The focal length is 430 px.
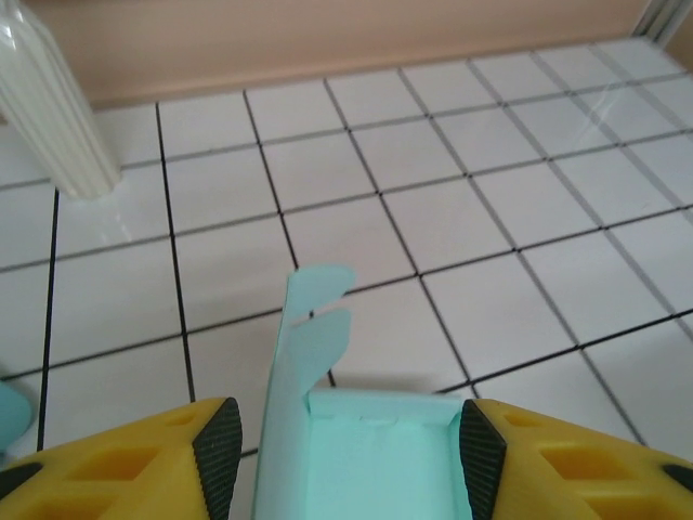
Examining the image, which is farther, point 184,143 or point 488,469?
point 184,143

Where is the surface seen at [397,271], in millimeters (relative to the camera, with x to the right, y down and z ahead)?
(47, 8, 376)

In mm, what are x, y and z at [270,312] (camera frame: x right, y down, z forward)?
(-60, 41, 347)

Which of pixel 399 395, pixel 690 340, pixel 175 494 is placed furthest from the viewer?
pixel 690 340

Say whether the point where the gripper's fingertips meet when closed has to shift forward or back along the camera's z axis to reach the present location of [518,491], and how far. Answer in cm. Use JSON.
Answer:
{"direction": "back", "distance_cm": 2.9}

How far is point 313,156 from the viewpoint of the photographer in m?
0.45

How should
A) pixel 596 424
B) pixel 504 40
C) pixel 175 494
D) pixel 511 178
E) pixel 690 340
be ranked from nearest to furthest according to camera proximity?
1. pixel 175 494
2. pixel 596 424
3. pixel 690 340
4. pixel 511 178
5. pixel 504 40

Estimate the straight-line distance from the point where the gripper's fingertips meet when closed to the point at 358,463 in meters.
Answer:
0.22

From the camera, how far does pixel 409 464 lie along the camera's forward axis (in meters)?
0.29

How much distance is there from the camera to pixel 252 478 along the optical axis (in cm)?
27.9

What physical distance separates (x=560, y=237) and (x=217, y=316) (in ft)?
1.06

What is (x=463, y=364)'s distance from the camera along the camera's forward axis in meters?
0.33

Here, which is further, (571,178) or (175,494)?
(571,178)

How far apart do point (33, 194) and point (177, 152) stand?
138 mm

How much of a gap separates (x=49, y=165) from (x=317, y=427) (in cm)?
31.2

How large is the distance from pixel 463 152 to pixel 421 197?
88mm

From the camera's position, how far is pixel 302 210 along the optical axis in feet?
1.34

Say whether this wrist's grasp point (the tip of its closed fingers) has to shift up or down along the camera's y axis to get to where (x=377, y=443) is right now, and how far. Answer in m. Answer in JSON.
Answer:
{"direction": "down", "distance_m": 0.091}

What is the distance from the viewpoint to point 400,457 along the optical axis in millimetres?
290

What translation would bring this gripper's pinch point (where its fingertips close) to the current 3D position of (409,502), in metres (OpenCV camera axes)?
(0.041, 0.121, 0.181)

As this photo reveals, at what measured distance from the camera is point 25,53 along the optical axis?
0.29 meters

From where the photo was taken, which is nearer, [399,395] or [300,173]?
[399,395]

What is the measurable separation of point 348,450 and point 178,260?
0.21 meters

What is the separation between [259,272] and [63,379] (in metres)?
0.16

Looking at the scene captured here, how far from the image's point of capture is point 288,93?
0.51 meters

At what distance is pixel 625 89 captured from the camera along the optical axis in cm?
55.6

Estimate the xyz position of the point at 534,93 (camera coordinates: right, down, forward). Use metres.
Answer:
(0.241, -0.214, 0.538)
